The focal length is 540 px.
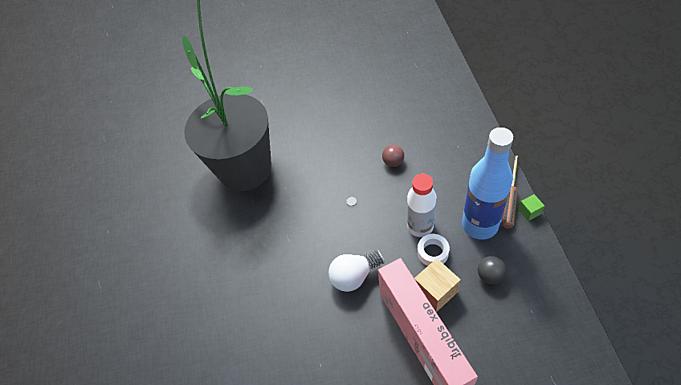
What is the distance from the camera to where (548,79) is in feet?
7.337

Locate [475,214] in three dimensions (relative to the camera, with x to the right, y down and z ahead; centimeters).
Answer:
(20.6, 3.4, 82.1)

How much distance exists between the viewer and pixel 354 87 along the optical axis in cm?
108.7

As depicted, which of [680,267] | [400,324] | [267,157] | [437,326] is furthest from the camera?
[680,267]

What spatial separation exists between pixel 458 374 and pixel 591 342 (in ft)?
0.770

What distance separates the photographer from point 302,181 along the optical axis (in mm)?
973

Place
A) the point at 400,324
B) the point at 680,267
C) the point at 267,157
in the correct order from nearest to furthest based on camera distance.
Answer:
the point at 400,324 → the point at 267,157 → the point at 680,267

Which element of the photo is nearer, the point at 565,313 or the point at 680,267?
the point at 565,313

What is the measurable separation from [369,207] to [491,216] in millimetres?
215

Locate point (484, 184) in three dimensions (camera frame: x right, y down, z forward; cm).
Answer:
(20.3, -1.1, 75.5)

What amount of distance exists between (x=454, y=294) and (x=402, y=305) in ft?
0.435

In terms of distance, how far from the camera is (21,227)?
98.1 cm

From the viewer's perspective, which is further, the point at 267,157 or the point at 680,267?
the point at 680,267

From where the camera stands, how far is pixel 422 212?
32.38 inches

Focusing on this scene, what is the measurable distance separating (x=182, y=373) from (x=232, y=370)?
76 millimetres

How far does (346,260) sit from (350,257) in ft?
0.034

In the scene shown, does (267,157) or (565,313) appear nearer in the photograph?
(565,313)

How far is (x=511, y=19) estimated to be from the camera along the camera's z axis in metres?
2.454

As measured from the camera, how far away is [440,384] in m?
0.713

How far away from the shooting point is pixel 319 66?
3.701 feet

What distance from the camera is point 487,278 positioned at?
80.7 cm

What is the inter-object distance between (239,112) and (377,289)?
0.373 metres

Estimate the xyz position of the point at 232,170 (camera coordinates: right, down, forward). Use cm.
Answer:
(-18.0, -3.7, 89.6)
